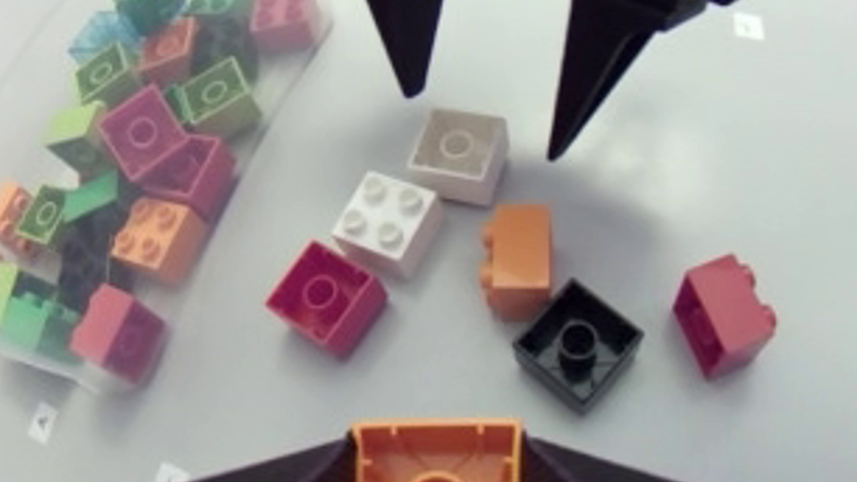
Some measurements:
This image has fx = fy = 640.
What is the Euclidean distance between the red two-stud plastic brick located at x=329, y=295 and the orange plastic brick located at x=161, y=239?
The Euclidean distance from the red two-stud plastic brick located at x=329, y=295 to the orange plastic brick located at x=161, y=239 measures 7.4 cm.

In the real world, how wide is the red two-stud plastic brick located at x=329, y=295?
The red two-stud plastic brick located at x=329, y=295 is roughly 3.8 cm across.

